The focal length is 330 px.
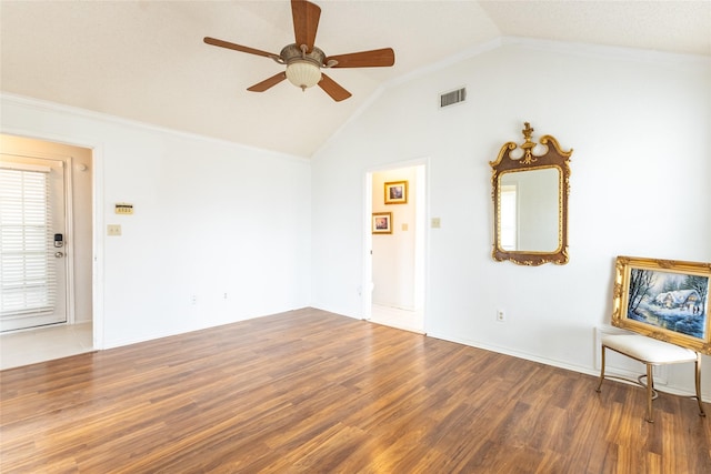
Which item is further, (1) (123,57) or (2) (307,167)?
(2) (307,167)

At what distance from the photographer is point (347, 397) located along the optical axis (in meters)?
2.51

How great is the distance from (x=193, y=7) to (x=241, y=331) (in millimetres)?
3429

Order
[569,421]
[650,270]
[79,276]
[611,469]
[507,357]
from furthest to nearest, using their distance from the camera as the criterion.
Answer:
[79,276], [507,357], [650,270], [569,421], [611,469]

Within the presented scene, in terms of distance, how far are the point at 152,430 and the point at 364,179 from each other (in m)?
3.61

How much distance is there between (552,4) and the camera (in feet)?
7.93

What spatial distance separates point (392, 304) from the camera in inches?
218

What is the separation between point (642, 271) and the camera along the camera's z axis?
2.63 m

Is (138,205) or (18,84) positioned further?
(138,205)

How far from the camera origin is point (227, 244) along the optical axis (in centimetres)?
452

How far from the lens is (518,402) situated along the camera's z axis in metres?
2.44

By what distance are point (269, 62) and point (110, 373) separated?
3.32 meters

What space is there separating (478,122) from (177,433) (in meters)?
3.79

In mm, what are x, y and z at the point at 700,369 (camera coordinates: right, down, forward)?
(2582, 990, 2447)

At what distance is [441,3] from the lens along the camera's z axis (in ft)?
9.07

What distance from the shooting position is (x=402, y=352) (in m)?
3.45

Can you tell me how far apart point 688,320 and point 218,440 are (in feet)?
11.0

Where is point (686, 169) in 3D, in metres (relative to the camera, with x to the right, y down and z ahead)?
(2.53, -0.52, 2.50)

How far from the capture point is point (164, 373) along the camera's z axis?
9.64ft

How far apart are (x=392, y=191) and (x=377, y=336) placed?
250 cm

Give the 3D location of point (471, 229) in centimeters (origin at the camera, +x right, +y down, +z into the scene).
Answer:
(129, -9, 362)

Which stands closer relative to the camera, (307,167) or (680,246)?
(680,246)

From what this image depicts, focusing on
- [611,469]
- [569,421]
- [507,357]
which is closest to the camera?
[611,469]
